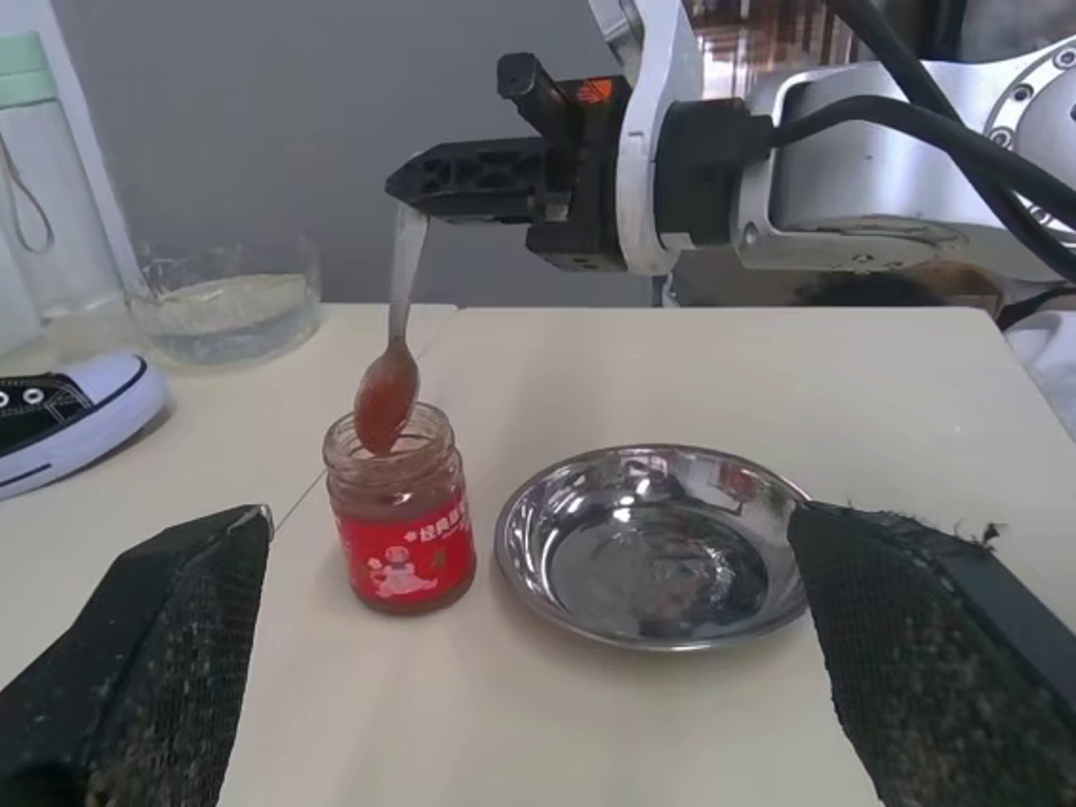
**Question:** I'm curious how wide the jam is. Measure in inches. Leave out the unit.
**Answer:** 2.1

**Question:** Which of the round steel dish and the jam is at the front, depth-wise?
**Answer:** jam

**Question:** Estimate how far the spoon at 387,389 lies from the jam at 400,499 in the physical scene. Measure in inches. Leave out the unit.
**Answer:** 1.7

